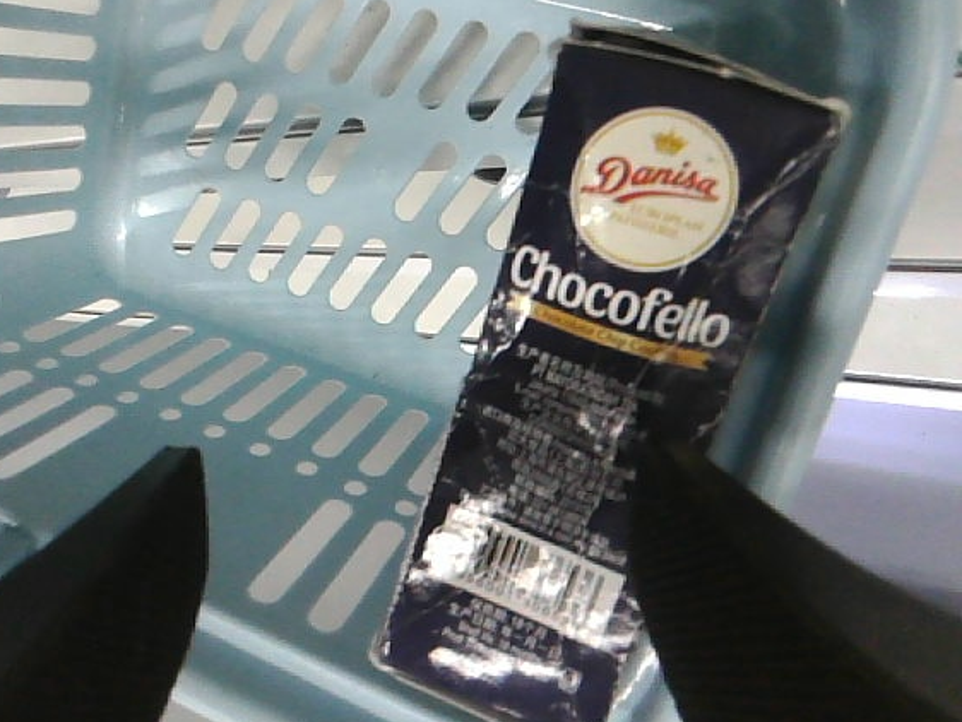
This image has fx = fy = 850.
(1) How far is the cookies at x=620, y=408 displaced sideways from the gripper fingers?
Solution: Right: 1.2 inches
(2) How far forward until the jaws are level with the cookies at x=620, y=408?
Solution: 0.4 inches
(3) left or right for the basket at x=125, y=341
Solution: Left
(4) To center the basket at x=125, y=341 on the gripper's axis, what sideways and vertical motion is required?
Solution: Left: 4.1 inches, down: 2.3 inches
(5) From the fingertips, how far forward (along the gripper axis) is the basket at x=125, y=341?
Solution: 7.2 inches
